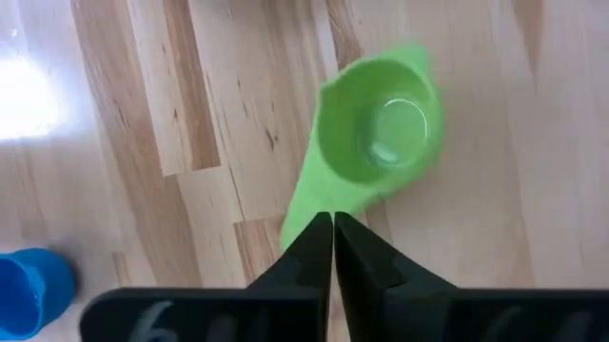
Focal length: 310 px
<question>Still short of the dark blue cup @ 36,275 after the jaws advance 10 centimeters straight ahead? Reply YES or NO.</question>
<answer>NO.</answer>
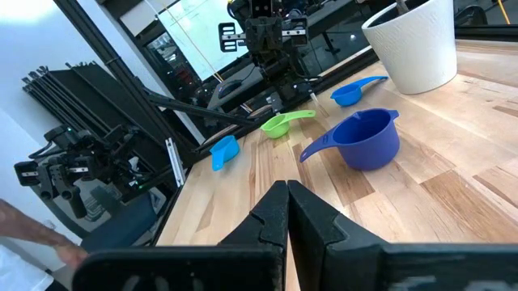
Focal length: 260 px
<question>Still short of the dark blue cup @ 357,145 after the jaws advance 40 centimeters straight ahead? Reply YES or NO.</question>
<answer>NO.</answer>
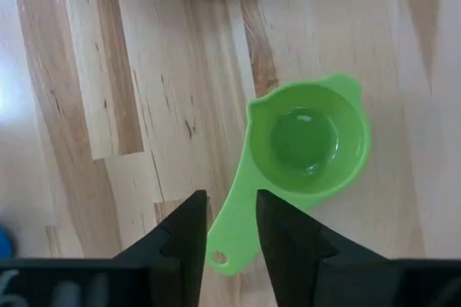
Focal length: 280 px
<question>Still short of the green measuring cup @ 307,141 after the jaws advance 20 centimeters straight ahead? Reply YES or NO.</question>
<answer>NO.</answer>
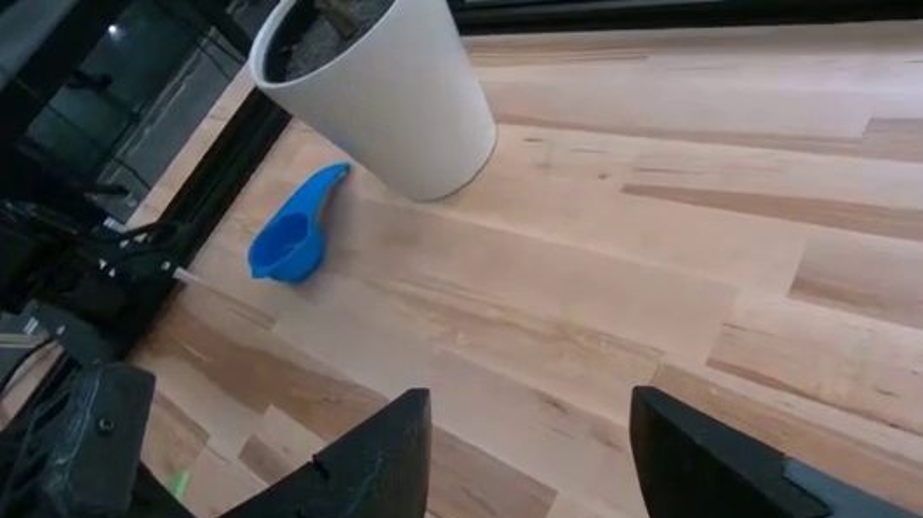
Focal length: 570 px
<question>Still short of the white plant pot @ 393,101 after the jaws advance 21 centimeters straight ahead? Reply YES or NO.</question>
<answer>YES.</answer>
